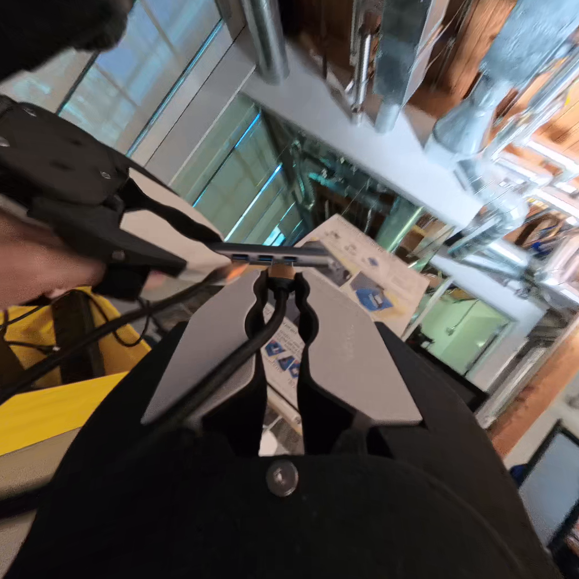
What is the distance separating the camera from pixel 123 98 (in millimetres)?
2591

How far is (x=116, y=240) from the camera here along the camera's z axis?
0.435 ft

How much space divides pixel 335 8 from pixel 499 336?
4314mm

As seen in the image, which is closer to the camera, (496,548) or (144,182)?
(496,548)

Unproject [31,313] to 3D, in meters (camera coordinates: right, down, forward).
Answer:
(-0.372, 0.034, 0.382)

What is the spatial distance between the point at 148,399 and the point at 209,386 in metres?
0.015

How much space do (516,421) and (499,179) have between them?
2.106 m

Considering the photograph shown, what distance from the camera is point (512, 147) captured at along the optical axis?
8.557 ft

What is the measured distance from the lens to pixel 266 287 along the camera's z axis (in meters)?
0.127

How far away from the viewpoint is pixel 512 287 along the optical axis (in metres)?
3.608

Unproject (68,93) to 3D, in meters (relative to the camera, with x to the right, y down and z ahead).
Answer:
(-1.861, -1.649, 2.233)

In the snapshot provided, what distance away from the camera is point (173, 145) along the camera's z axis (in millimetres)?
3081

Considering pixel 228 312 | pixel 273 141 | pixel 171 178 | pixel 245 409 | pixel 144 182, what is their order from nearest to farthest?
1. pixel 245 409
2. pixel 228 312
3. pixel 144 182
4. pixel 171 178
5. pixel 273 141

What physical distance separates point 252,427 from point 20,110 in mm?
180

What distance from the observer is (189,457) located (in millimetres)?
57

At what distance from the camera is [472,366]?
373.9 cm

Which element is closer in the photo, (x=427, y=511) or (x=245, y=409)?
(x=427, y=511)

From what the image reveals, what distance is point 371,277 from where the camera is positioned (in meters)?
0.593

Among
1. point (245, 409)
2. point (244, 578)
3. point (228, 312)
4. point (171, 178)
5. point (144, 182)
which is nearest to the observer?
point (244, 578)

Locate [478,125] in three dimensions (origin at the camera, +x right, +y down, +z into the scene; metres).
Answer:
(1.458, -1.276, 2.116)

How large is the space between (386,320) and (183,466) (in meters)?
0.523

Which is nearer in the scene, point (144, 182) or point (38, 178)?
point (38, 178)

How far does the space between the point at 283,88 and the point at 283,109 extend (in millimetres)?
259
